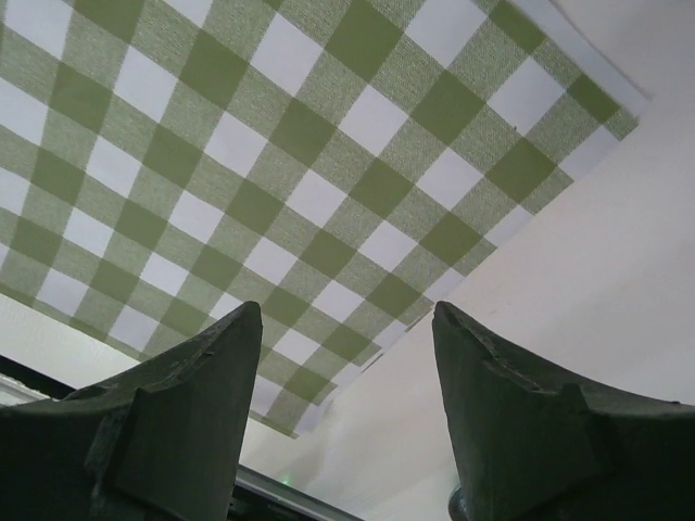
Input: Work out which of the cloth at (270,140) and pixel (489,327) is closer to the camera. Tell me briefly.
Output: The cloth at (270,140) is in front.
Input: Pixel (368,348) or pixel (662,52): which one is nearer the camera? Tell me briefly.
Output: Pixel (662,52).
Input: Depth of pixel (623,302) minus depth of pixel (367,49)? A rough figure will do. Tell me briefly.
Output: By about 66 millimetres.
